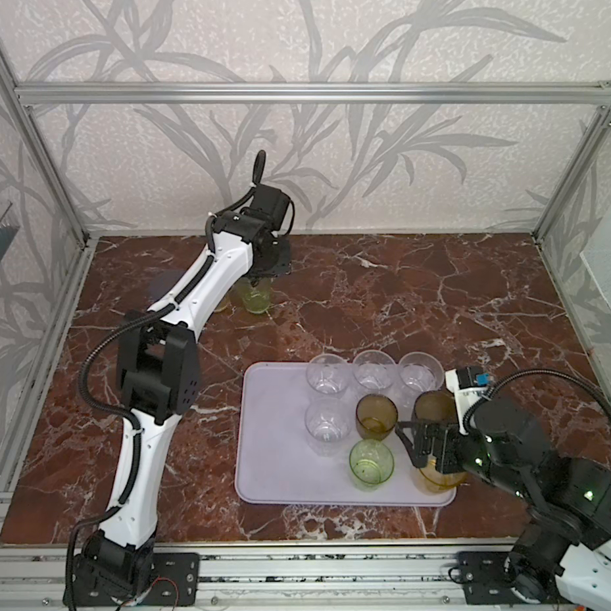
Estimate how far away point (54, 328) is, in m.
1.116
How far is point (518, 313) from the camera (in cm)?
109.2
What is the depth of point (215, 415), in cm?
93.3
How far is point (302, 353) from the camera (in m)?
1.018
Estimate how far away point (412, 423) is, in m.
0.702
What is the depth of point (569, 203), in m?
1.165
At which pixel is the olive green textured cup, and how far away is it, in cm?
(375, 417), 90.6 cm
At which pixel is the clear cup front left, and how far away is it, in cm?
(327, 373), 92.7 cm
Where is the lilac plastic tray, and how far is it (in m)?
(296, 436), 0.900 m
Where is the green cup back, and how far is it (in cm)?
(371, 461), 86.5 cm
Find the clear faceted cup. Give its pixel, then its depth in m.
(423, 371), 0.940 m
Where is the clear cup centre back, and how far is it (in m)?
(373, 370), 0.940 m
